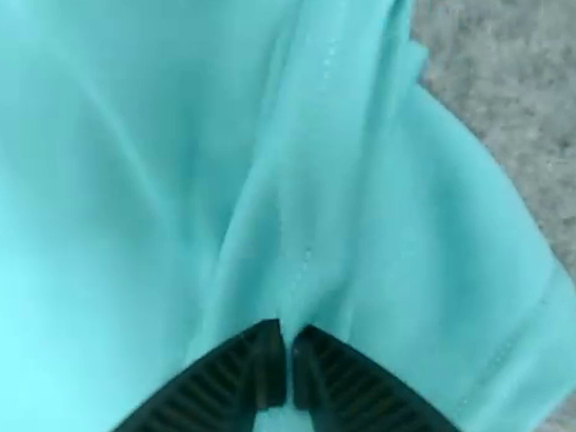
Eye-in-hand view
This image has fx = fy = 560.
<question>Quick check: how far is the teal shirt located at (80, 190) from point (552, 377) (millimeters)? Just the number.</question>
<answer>129</answer>
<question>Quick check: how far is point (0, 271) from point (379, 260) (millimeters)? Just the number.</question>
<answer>102</answer>
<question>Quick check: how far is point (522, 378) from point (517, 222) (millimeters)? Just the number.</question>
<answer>39</answer>
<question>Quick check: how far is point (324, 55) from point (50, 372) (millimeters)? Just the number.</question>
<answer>114</answer>
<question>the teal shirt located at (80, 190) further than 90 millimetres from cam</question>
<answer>Yes.</answer>
